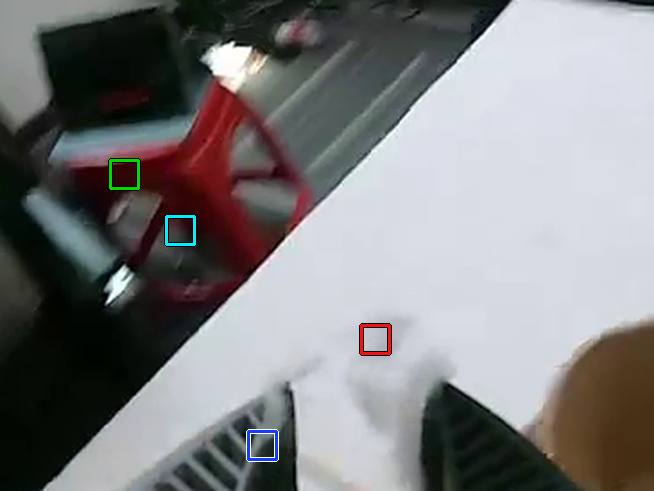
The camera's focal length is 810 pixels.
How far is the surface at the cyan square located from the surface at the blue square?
The distance of the surface at the cyan square from the surface at the blue square is about 1.76 metres.
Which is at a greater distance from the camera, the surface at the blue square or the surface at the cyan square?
Comparing the surface at the cyan square and the surface at the blue square, the more distant object is the surface at the cyan square.
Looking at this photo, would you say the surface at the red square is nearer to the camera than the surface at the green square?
Yes.
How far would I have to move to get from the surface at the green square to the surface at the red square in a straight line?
The Euclidean distance from the surface at the green square to the surface at the red square measures 0.94 metres.
